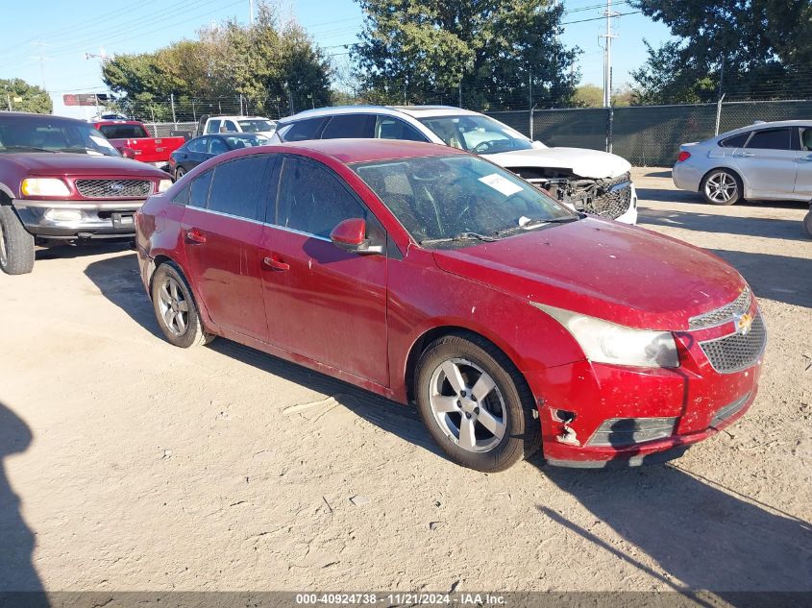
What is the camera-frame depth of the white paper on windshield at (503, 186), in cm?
470.3
